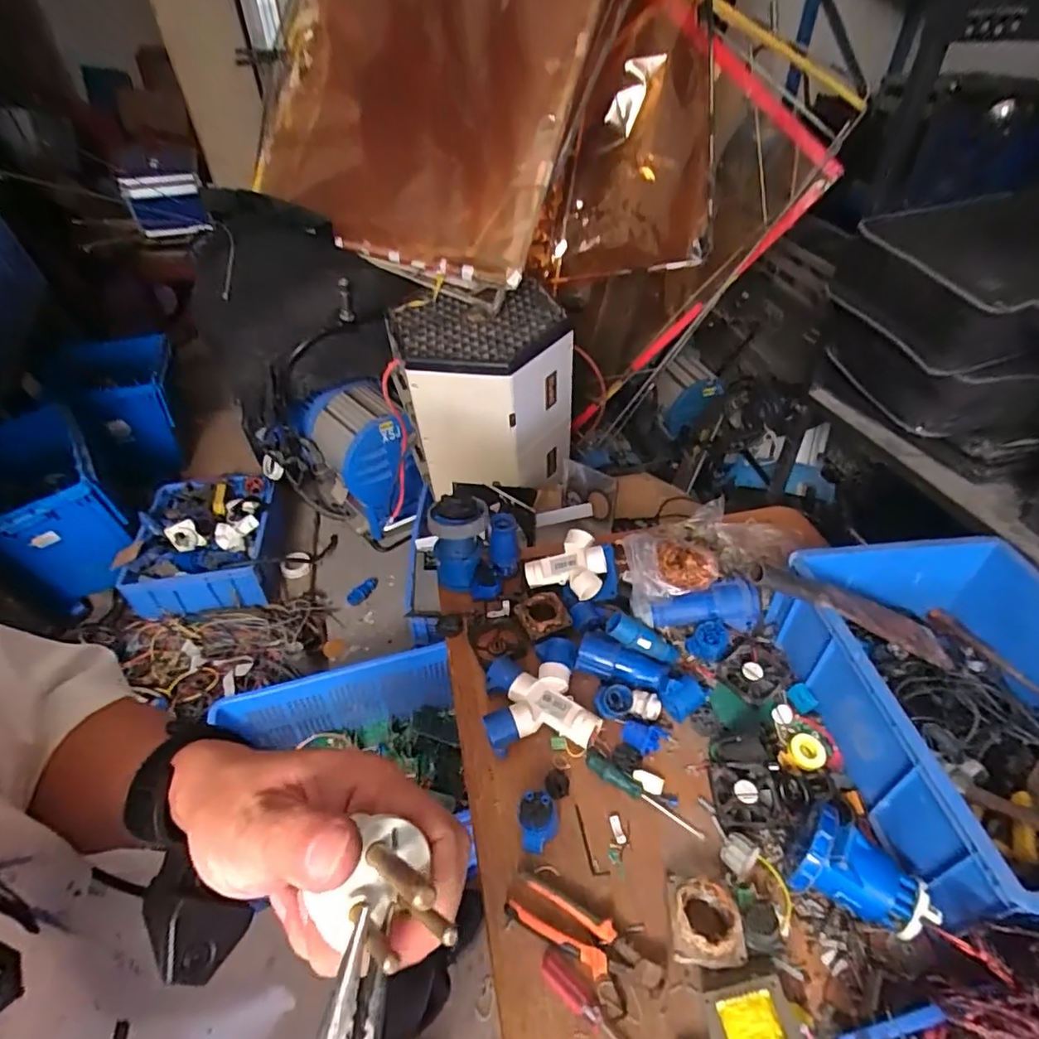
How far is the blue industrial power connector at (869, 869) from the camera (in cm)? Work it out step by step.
Opposite edges: (799, 857), (942, 923)
Real span parallel to the image plane: about 17.7 cm
Span in the image = sqrt((942 - 799)^2 + (923 - 857)^2) = 157 px
Focal length: about 550 px
Distance = focal length * real span / span in the image = 550 * 17.7 / 157 = 62.0 cm
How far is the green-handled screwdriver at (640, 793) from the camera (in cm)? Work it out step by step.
Opposite edges: (586, 756), (704, 839)
Real span parallel to the image plane: about 20.1 cm
Span in the image = sqrt((704 - 586)^2 + (839 - 756)^2) = 144 px
Distance = focal length * real span / span in the image = 550 * 20.1 / 144 = 76.8 cm
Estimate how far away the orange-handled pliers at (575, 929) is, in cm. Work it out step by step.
Opposite edges: (513, 879), (655, 990)
Real span parallel to the image plane: about 21.3 cm
Span in the image = sqrt((655 - 513)^2 + (990 - 879)^2) = 180 px
Distance = focal length * real span / span in the image = 550 * 21.3 / 180 = 65.1 cm
